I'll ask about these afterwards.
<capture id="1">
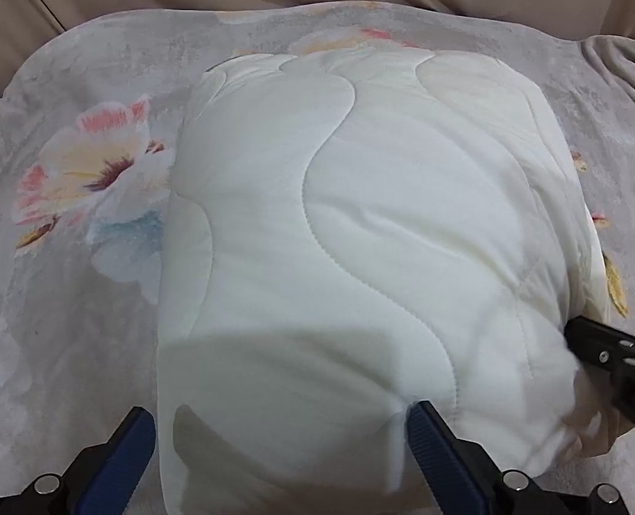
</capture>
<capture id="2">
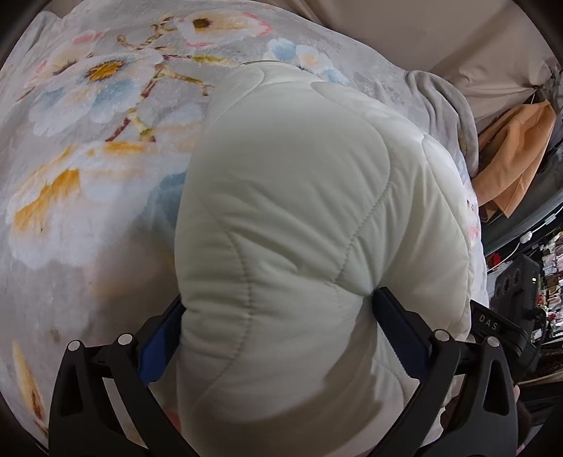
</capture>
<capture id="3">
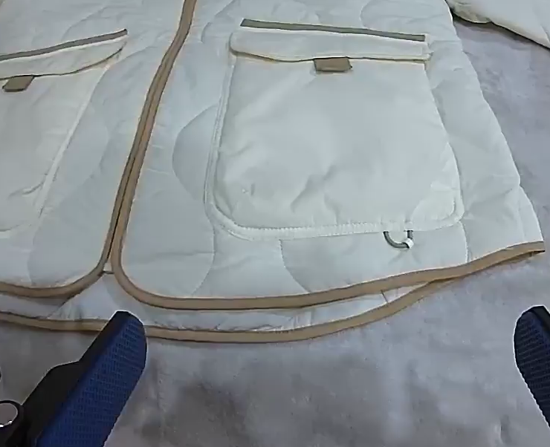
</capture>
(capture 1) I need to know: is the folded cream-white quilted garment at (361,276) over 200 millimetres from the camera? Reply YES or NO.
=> NO
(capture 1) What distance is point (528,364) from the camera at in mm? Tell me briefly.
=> Looking through the camera, point (528,364) is about 125 millimetres away.
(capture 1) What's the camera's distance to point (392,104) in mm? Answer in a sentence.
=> Relative to the camera, point (392,104) sits at a depth of 151 millimetres.
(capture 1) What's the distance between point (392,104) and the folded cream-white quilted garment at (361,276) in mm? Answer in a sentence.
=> The 3D distance between point (392,104) and the folded cream-white quilted garment at (361,276) comes to 83 millimetres.
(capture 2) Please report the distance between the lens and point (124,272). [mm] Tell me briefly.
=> In camera coordinates, point (124,272) has a depth of 123 millimetres.
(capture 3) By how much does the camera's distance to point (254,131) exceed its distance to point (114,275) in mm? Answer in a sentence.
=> Taking point (114,275) as the reference, point (254,131) is farther away by 40 millimetres.
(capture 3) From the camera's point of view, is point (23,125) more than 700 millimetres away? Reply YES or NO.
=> NO
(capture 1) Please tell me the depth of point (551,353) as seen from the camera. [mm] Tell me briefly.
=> Along the camera's viewing axis, point (551,353) is 134 millimetres out.
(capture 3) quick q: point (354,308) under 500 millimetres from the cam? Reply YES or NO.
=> YES
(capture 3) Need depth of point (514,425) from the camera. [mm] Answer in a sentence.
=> Seen from the camera, point (514,425) lies at a depth of 204 millimetres.
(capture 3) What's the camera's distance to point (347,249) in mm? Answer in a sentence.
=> Relative to the camera, point (347,249) sits at a depth of 249 millimetres.
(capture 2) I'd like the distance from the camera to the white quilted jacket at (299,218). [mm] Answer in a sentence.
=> The white quilted jacket at (299,218) lies at roughly 88 millimetres from the camera.
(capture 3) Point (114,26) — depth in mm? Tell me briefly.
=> The photo places point (114,26) at a depth of 389 millimetres.
